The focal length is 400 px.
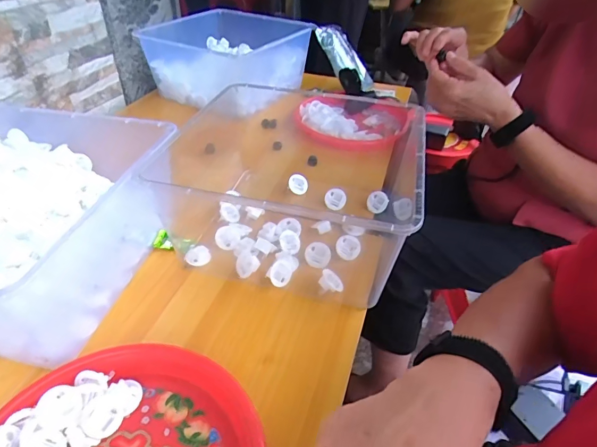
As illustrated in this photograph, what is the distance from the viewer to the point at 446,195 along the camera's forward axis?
749mm

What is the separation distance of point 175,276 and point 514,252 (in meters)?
0.50

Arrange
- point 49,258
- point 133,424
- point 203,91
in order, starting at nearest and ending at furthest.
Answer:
point 133,424
point 49,258
point 203,91

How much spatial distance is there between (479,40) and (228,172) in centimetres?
132.6

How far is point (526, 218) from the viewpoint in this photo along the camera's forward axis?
0.67 metres

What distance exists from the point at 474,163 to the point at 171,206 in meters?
0.53

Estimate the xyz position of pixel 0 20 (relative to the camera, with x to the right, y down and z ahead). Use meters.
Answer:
(-0.440, -0.300, 0.589)

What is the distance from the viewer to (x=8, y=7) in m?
0.59

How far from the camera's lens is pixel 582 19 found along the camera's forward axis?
2.219ft

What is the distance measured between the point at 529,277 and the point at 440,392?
0.15m

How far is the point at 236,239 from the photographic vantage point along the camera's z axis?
52.6 cm

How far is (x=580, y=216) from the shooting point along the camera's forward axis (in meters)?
0.60

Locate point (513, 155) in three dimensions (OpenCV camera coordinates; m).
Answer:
(0.348, -0.111, 0.649)

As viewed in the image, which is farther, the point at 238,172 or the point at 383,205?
the point at 238,172

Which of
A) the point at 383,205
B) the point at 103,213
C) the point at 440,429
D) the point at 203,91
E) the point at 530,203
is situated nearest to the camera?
the point at 440,429

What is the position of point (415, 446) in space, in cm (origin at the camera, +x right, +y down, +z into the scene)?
(6.0, 11.5, 20.8)

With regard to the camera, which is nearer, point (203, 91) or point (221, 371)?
point (221, 371)

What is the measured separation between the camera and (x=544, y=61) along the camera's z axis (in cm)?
72.2

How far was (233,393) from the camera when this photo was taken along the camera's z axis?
0.37m

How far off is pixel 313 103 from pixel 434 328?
26.10 inches

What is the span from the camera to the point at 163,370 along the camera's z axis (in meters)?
0.39

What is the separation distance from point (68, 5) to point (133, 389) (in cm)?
64.6

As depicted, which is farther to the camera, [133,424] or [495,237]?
[495,237]
